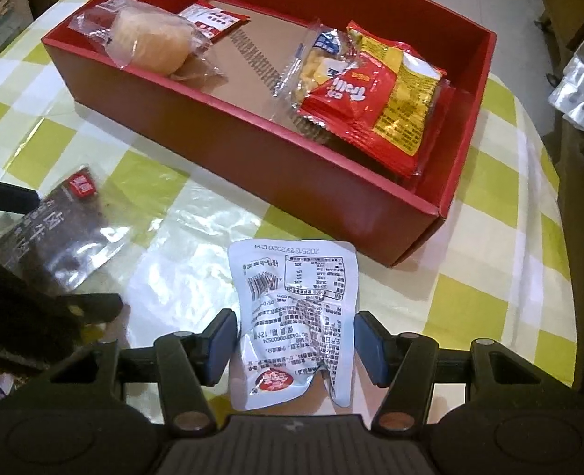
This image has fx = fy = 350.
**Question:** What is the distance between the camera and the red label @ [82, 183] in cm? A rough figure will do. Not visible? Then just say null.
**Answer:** 19

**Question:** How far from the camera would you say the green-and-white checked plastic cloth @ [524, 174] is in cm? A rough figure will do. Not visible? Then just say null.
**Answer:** 24

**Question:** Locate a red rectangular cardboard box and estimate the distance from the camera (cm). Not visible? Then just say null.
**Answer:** [337, 188], 16cm

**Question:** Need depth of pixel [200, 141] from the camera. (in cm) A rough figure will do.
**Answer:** 19

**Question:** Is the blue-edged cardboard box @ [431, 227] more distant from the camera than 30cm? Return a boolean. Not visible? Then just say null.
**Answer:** null

